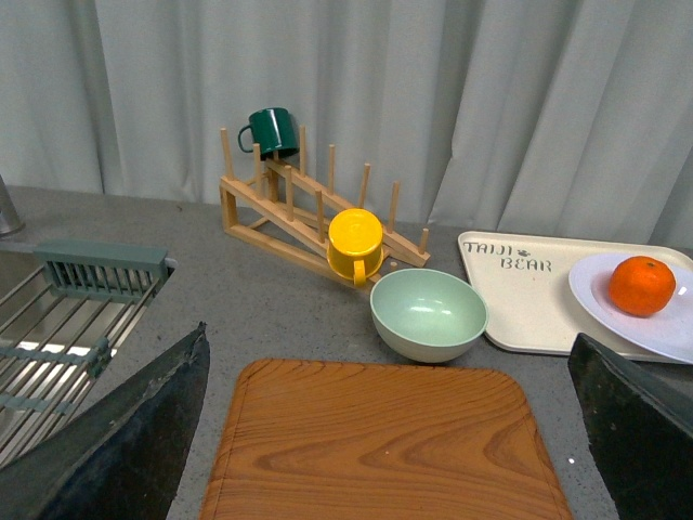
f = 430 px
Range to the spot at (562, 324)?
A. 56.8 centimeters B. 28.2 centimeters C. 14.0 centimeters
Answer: A.
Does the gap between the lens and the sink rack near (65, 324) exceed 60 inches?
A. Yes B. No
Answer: B.
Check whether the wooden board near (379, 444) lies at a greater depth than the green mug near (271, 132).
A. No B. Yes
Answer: A.
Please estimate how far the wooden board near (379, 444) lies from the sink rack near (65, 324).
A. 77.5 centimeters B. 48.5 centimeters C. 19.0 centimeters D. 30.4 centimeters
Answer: B.
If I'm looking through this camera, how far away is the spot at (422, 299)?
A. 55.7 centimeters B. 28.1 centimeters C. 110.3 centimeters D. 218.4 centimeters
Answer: A.
